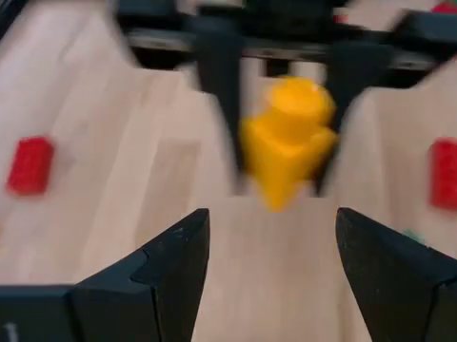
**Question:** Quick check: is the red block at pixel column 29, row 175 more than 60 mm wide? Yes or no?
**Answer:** no

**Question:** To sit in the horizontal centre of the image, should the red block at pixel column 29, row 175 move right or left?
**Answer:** right

